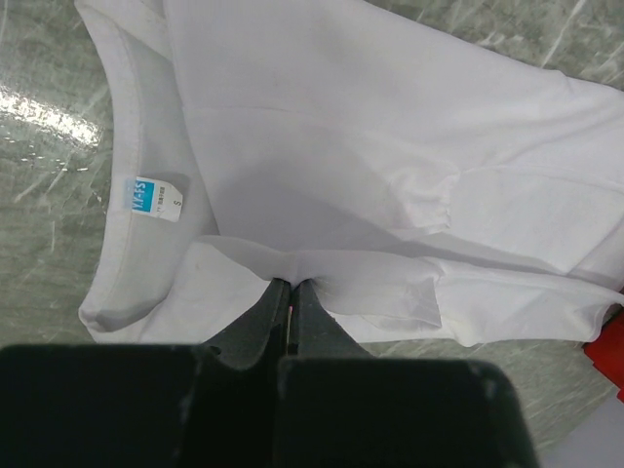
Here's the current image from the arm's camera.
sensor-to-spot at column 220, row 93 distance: 20.4 cm
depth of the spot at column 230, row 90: 20.5 cm
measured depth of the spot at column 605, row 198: 36.2 cm
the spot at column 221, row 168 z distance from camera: 22.5 cm
